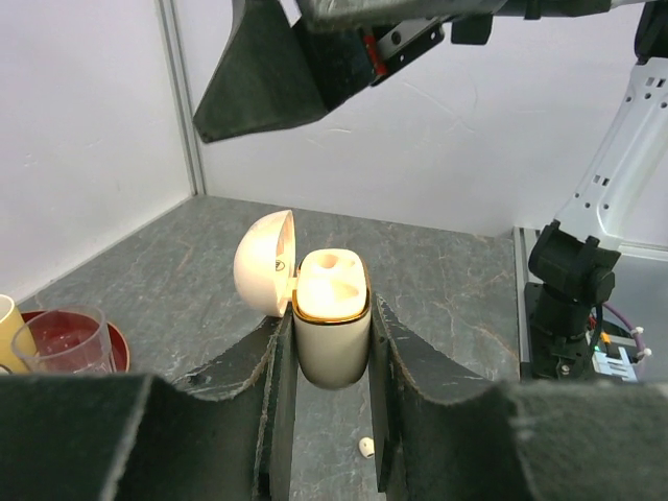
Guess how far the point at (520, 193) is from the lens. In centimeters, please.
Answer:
77.4
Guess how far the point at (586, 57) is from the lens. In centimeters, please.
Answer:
64.5
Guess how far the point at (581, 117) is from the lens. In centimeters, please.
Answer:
68.7
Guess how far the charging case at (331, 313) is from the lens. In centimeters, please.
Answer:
11.5
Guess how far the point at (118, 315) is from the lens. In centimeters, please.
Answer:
57.8
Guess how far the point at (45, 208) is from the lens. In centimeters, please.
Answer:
65.2
